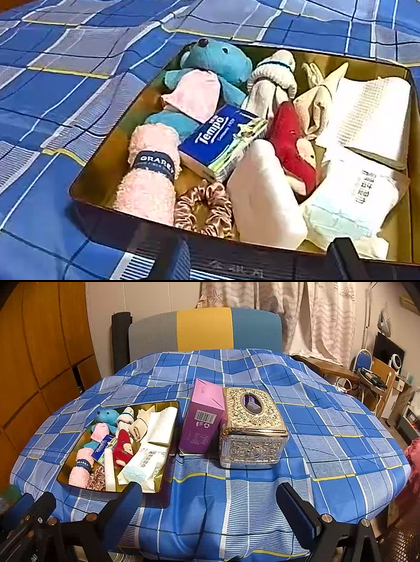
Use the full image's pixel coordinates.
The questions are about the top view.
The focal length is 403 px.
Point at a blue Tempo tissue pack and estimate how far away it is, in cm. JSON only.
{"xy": [224, 141], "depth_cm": 36.1}
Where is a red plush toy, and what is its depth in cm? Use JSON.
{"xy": [299, 144], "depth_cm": 34.6}
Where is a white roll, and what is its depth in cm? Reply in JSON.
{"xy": [266, 197], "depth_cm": 29.0}
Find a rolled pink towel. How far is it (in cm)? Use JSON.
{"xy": [150, 171], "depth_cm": 31.6}
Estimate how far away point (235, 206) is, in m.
0.320
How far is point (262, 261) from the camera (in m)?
0.262
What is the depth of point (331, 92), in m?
0.408
